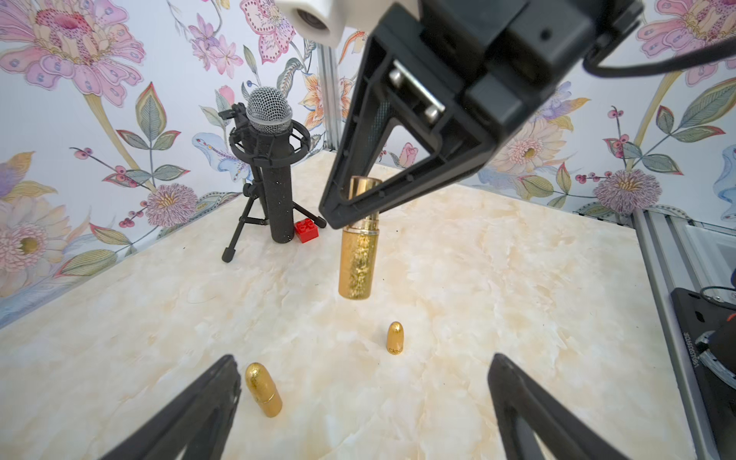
Query: Along the approach axis only, how far from the fingertips to the shiny gold cylindrical lipstick tube near (x=361, y=232)? Answer in a sentence.
Result: The approach-axis offset between the TCP and the shiny gold cylindrical lipstick tube near (x=361, y=232) is 1.7 inches.
Query: What is the two-direction offset between the gripper axis and the shiny gold cylindrical lipstick tube near (x=361, y=232)? Answer in a sentence.
Result: The gripper is lined up with the shiny gold cylindrical lipstick tube near (x=361, y=232) once it moves 0.1 inches left and 1.2 inches up.
